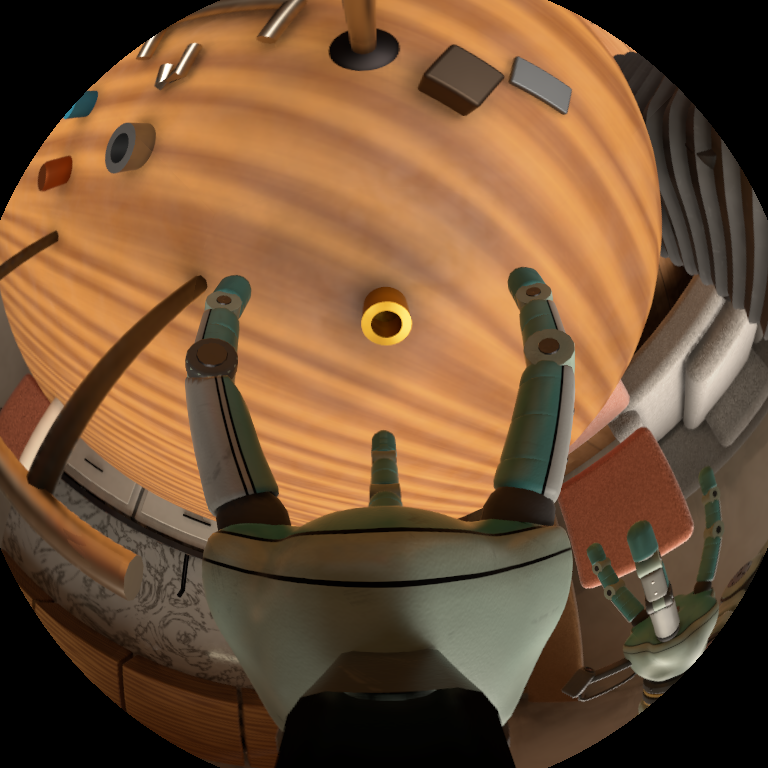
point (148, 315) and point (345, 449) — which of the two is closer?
point (148, 315)

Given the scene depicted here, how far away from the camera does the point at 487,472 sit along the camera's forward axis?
14.42 inches

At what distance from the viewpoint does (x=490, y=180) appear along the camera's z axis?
0.364ft

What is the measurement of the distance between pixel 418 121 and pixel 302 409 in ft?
0.858

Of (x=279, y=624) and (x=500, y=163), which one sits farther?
(x=500, y=163)

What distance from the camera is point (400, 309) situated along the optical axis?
149 millimetres

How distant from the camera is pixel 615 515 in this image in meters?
0.523

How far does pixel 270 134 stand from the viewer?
0.086 m

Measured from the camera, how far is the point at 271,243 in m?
0.138

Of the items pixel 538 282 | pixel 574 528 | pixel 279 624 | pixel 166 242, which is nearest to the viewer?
pixel 279 624

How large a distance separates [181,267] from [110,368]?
0.110m

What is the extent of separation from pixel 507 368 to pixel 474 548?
0.721ft

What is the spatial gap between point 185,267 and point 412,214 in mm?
172

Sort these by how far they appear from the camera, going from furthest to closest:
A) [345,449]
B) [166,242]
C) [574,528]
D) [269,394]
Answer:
[574,528] → [345,449] → [269,394] → [166,242]

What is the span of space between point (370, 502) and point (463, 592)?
0.369 ft

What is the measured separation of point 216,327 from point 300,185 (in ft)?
0.355

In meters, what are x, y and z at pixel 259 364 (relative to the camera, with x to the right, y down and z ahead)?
(-0.112, -0.018, 0.207)

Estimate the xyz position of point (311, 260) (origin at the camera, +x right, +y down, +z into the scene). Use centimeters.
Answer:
(-4.8, -8.2, 14.9)

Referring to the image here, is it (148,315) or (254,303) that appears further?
(254,303)

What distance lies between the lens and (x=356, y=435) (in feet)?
0.921

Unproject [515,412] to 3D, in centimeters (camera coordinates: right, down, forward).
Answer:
(3.7, 0.8, 6.4)

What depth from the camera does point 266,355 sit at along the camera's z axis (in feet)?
0.659

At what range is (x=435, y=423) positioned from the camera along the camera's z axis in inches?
10.61
